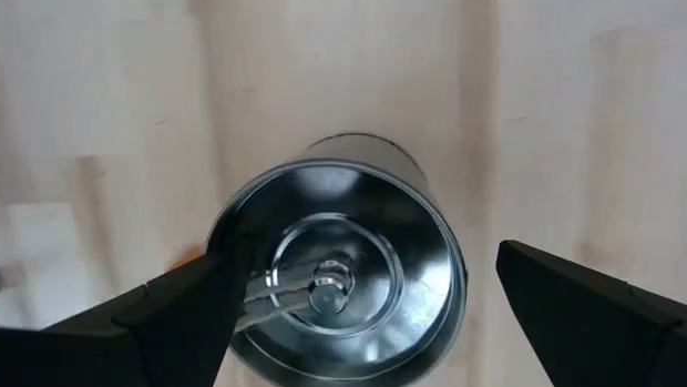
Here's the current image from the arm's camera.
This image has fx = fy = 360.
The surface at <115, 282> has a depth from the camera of 20.5 centimetres.
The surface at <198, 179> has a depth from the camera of 18.4 centimetres.
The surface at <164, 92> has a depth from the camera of 17.4 centimetres.
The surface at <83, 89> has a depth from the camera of 17.8 centimetres.
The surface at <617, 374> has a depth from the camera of 6.7 centimetres.
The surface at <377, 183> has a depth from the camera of 10.0 centimetres.
